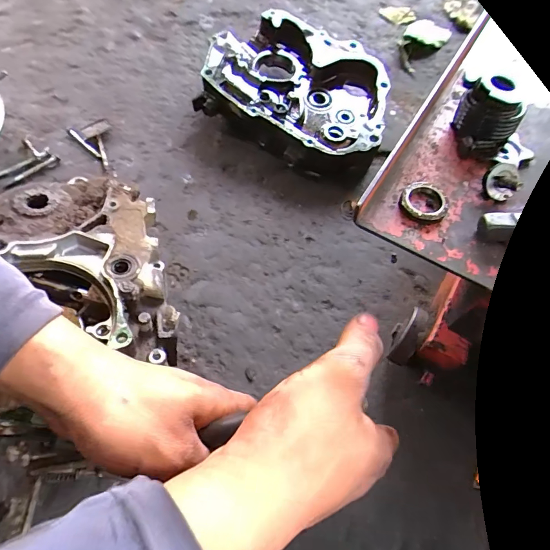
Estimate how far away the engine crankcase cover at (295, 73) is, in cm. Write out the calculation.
Opposite edges: (208, 48), (385, 109)
Physical span ≈ 23.8 cm
Apparent span = √((385 - 208)² + (109 - 48)²) = 187 px
Focal length ≈ 380 px
Distance = focal length × physical span / apparent span = 380 × 23.8 / 187 = 48.4 cm
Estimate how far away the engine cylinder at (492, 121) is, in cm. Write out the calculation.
Opposite edges: (516, 82), (458, 152)
Physical span ≈ 5.6 cm
Apparent span = √((516 - 458)² + (152 - 82)²) = 91 px
Distance = focal length × physical span / apparent span = 380 × 5.6 / 91 = 23.4 cm
